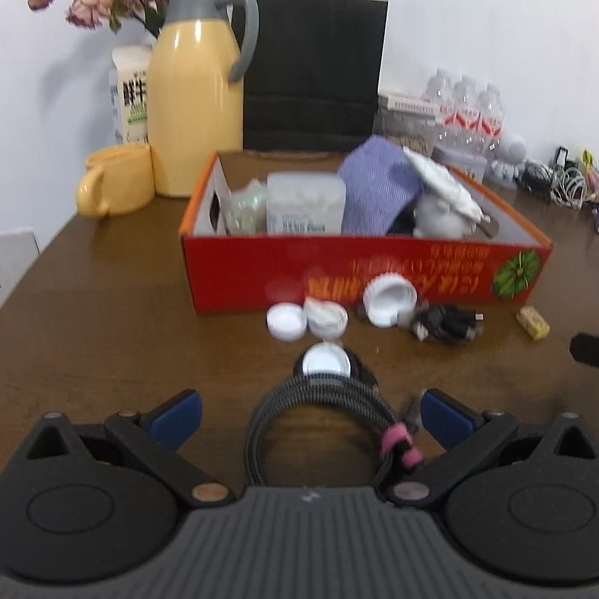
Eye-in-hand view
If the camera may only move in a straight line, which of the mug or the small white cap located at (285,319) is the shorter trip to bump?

the small white cap

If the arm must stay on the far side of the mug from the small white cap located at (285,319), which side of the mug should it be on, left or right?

left

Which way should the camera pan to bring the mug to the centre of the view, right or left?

left

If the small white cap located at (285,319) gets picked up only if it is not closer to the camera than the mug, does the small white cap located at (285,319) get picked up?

no

